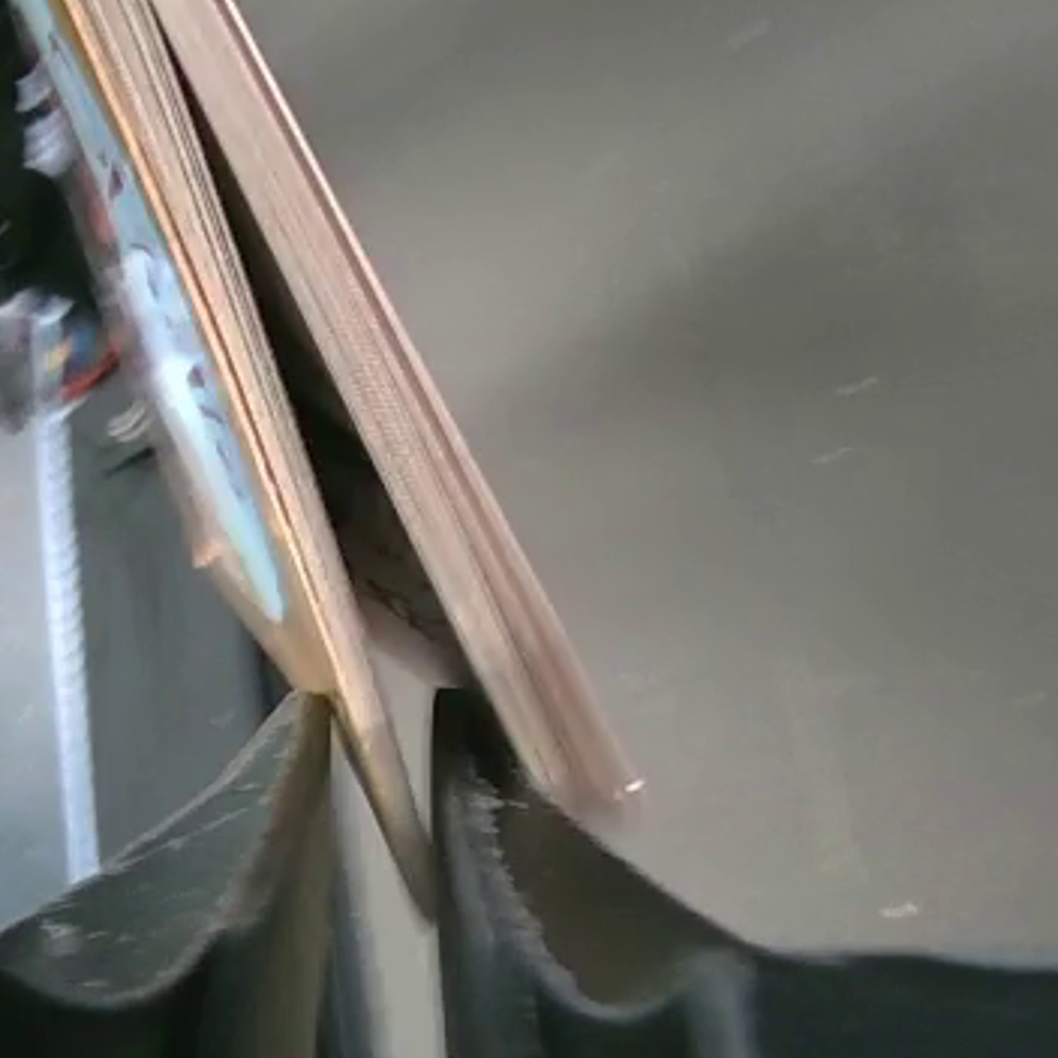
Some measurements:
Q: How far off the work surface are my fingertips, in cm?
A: 22.5 cm
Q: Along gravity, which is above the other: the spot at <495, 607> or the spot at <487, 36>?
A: the spot at <495, 607>
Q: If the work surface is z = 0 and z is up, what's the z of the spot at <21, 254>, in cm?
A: 7.1 cm
